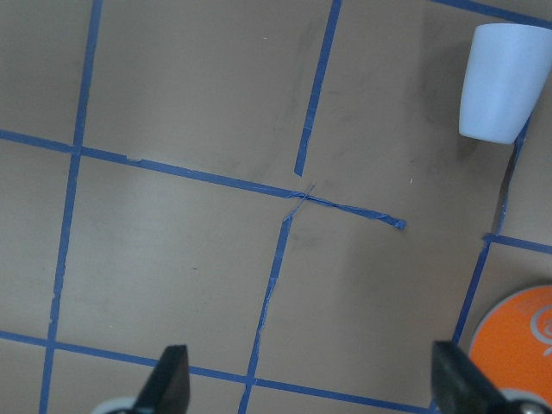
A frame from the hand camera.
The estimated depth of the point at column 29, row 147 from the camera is forty-four centimetres.
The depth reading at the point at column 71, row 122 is forty-three centimetres.
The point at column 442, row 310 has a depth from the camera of forty-eight centimetres.
